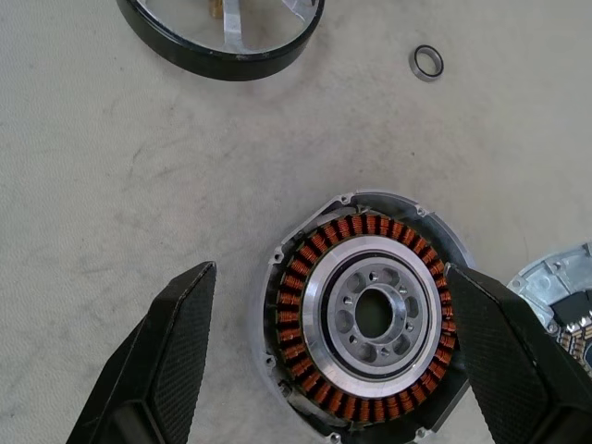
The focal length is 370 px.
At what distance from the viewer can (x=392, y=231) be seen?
14.5 cm

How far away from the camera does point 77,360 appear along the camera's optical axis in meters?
0.121

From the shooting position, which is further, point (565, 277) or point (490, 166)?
point (490, 166)

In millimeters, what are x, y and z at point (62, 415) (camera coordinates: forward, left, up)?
(117, 76, -66)

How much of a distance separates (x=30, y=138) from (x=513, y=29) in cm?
27.4

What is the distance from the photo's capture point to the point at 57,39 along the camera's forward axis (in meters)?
0.140

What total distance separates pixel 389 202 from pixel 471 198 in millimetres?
71

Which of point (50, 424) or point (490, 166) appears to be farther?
point (490, 166)

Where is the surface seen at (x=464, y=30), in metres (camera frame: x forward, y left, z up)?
(0.216, -0.101, 0.110)

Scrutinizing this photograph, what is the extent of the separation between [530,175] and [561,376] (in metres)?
0.182

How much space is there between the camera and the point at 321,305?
12.7 cm

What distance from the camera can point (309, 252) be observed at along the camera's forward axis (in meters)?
0.130

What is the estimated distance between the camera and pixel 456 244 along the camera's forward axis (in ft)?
0.488

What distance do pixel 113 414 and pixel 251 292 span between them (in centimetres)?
8.8

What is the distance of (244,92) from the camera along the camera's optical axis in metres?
0.160

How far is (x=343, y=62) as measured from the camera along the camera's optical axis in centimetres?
18.1

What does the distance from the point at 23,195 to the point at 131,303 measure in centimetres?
5.3

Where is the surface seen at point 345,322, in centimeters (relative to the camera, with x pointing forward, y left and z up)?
(13.1, -1.9, -3.8)

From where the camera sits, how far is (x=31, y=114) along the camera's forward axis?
132 millimetres

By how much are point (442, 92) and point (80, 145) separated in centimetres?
17.8
